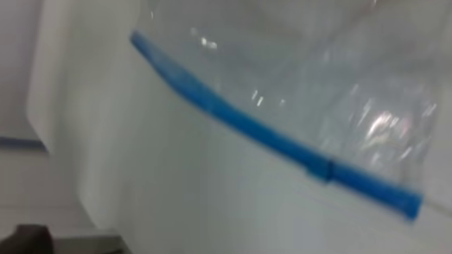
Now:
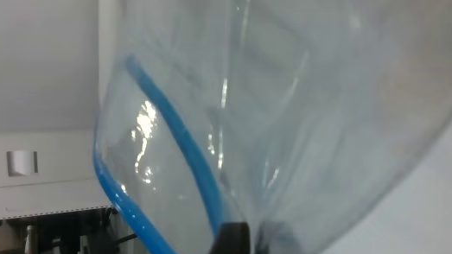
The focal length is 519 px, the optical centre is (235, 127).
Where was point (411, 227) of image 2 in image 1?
[362, 137]
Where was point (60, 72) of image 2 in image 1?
out of view
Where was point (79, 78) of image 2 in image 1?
[4, 93]
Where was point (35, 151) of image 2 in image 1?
out of view
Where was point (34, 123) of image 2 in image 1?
out of view
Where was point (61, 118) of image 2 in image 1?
out of view
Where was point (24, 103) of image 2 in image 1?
out of view
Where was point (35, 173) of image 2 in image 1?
out of view
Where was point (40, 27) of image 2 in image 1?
out of view
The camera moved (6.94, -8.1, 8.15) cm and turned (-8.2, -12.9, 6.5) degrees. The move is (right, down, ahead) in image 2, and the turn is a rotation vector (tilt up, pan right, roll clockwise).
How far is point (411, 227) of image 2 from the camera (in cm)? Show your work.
In image 1: (362, 137)
Lens distortion: small
With the camera's turn undone = (362, 137) rotated by (8.2, 12.9, -6.5) degrees = (493, 37)
Parallax in y = 37 - 227 = -190 px
Pixels from centre = 37 - 127 = -90 px
Depth = (focal length * move down - pixels from centre * move ahead) / parallax = (519 * (-8.1) - (-90) * 8.15) / (-190) = (-4203.9 - (-733.5)) / (-190) = -3470.4 / (-190) = 18.3 cm
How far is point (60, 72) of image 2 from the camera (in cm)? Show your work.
In image 1: out of view, so can't triangulate
Estimated depth: about 93.5 cm
